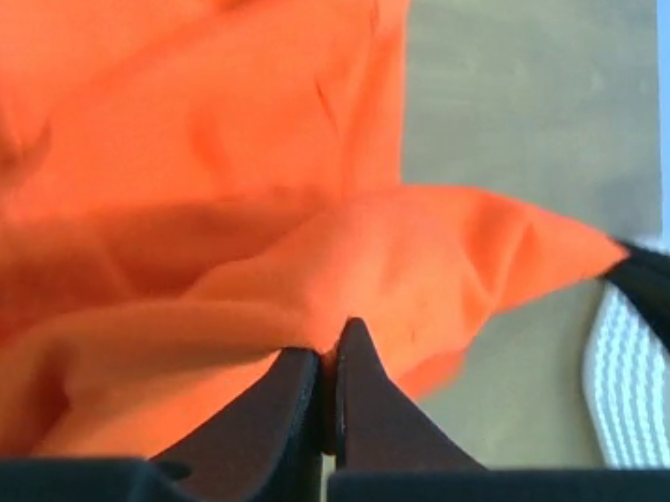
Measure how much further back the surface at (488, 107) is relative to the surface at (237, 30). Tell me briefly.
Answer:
Around 18.6 cm deeper.
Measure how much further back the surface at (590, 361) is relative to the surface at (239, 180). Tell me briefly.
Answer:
Around 30.8 cm deeper.
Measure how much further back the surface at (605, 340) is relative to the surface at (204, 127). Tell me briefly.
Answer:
Around 31.5 cm deeper.
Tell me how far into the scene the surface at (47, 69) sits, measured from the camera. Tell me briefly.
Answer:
The surface at (47, 69) sits about 22.8 cm away.
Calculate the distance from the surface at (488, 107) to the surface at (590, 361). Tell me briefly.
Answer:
Roughly 24.8 cm in a straight line.
